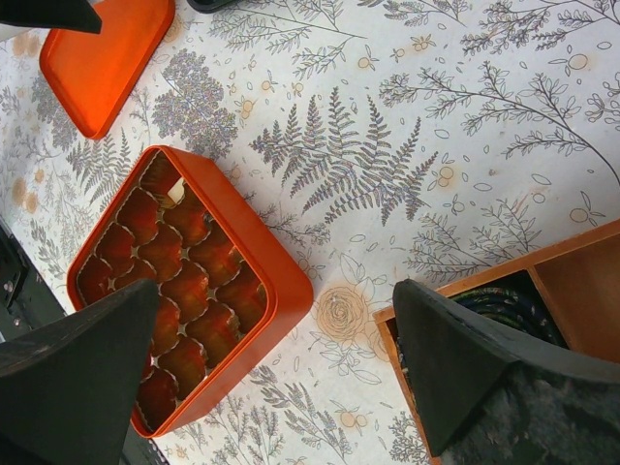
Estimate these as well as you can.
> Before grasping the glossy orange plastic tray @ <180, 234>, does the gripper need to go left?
yes
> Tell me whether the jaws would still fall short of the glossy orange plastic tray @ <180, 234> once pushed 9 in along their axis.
no
